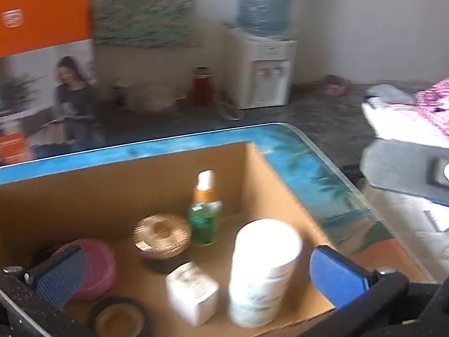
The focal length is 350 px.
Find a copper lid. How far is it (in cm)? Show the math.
Position in the image: (162, 237)
Edge pixels: (132, 236), (190, 236)
Apparent size = 190 - 132 = 58 px
Actual size ≈ 6.4 cm
Distance from the camera = focal length × actual size / apparent size = 350 × 6.4 / 58 = 38.6 cm
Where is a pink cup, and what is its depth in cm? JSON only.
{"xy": [98, 269], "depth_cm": 36.2}
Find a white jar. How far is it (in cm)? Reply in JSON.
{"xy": [262, 271], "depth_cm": 26.9}
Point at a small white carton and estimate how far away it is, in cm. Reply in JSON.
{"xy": [192, 293], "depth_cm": 31.1}
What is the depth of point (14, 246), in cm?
37.6
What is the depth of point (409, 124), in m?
0.563
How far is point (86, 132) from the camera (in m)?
1.119
